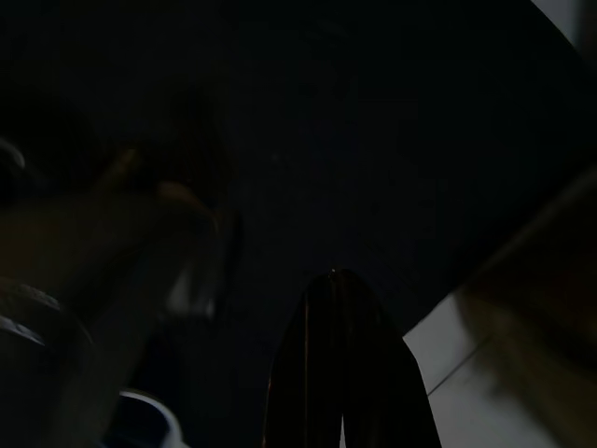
### How far apart are the point at <373, 167> and the point at <220, 100> in real space, point to point in inches? Digits only.
9.1

### Less than 10 inches between the lens and the point at <365, 245>?
no

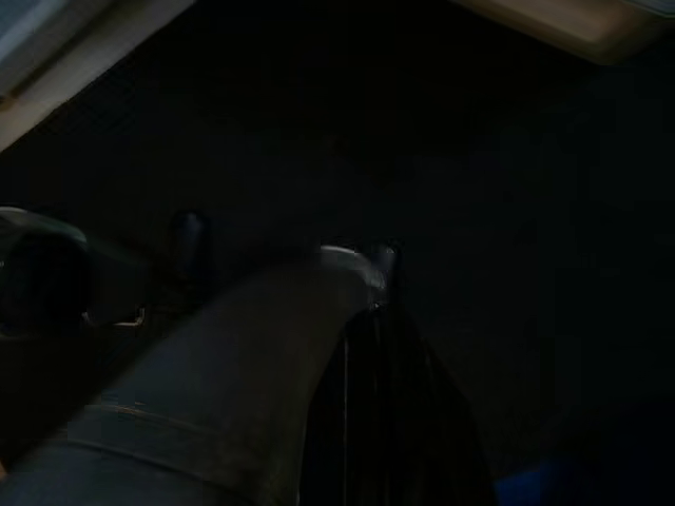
### How far apart are the point at <166, 485> and the point at <38, 53> in real space, point to point in inches? Digits only.
30.8

### Less than 60 inches between the lens and the point at <38, 53>?
yes

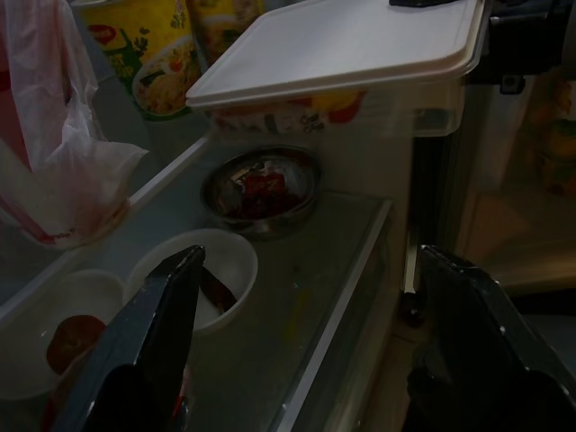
### How far apart are the point at <395, 148> and the point at <119, 352> in real space, point to point in inches? Digits only.
18.8

### Less than 4 inches between the lens and the point at <405, 113>?
no

